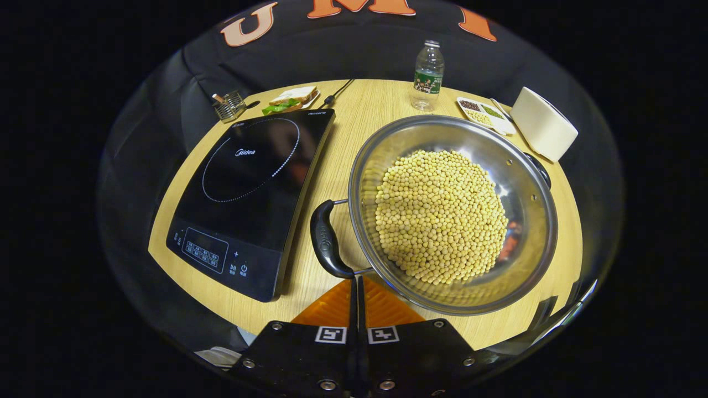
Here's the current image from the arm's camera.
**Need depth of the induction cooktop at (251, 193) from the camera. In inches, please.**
roughly 7.8 inches

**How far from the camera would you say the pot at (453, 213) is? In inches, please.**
roughly 7.9 inches

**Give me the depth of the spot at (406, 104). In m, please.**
roughly 0.367 meters

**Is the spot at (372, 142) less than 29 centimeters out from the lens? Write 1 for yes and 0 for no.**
1

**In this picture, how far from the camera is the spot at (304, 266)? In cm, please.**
roughly 20.2 centimeters

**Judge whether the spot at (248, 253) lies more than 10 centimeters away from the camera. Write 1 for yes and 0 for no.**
1

